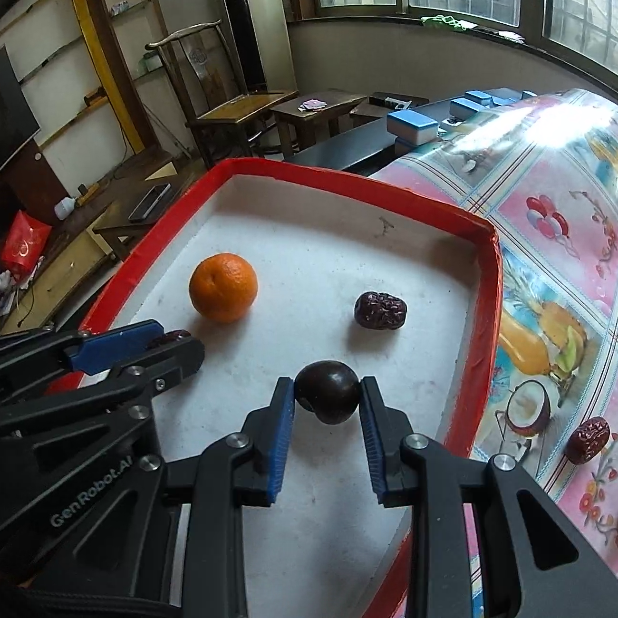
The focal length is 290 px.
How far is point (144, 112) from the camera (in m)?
1.146
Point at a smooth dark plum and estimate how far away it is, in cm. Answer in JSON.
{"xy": [328, 397], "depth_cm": 11.0}
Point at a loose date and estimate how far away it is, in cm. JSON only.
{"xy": [381, 310], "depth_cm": 13.7}
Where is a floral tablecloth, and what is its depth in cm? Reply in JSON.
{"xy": [566, 214], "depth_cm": 17.3}
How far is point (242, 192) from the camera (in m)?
0.202
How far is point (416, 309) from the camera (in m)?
0.154
